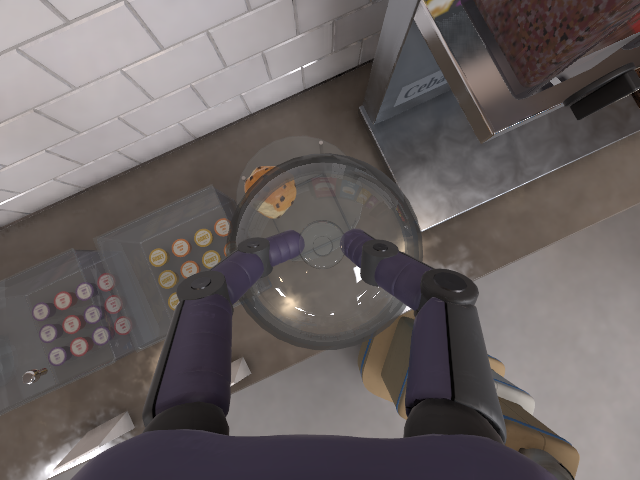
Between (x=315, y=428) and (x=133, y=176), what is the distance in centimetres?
151.7

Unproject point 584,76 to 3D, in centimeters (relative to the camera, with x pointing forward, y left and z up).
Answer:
(26.7, -30.8, 19.0)

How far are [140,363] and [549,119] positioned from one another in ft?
3.73

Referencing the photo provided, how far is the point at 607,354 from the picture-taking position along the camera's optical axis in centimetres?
131.7

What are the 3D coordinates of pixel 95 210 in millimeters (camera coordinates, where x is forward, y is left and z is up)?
(577, 565, 74)

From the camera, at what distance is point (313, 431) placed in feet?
4.33

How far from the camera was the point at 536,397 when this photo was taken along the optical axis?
1308 mm

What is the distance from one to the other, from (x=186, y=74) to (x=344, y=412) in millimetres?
1629

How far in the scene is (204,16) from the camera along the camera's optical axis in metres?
0.35

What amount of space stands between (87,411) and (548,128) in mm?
1283

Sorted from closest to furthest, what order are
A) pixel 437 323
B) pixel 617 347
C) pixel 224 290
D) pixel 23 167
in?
pixel 437 323 → pixel 224 290 → pixel 23 167 → pixel 617 347

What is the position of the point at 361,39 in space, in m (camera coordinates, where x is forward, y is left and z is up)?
(0.518, -0.094, 0.453)

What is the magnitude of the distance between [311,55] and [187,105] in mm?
285

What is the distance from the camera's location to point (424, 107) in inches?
21.76

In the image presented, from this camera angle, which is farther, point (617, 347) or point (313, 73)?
point (617, 347)

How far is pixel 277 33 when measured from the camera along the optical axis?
42.1 cm

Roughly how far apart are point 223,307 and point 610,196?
0.88m

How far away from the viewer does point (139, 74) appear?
0.39 metres

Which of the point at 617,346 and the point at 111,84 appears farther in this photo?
the point at 617,346

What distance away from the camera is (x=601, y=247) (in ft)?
4.46

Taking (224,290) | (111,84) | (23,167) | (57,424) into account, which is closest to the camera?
(224,290)

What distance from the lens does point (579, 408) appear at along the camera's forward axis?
1.30 m
